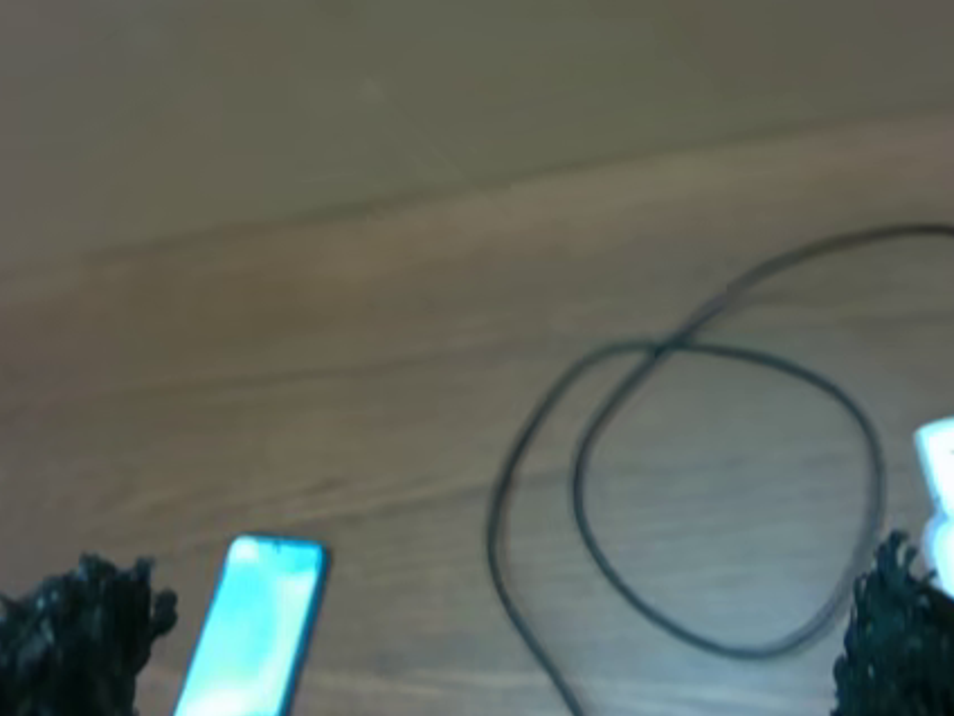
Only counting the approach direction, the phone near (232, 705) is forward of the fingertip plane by twenty-three centimetres.
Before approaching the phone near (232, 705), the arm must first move sixteen centimetres to the left and thirty-one centimetres down.
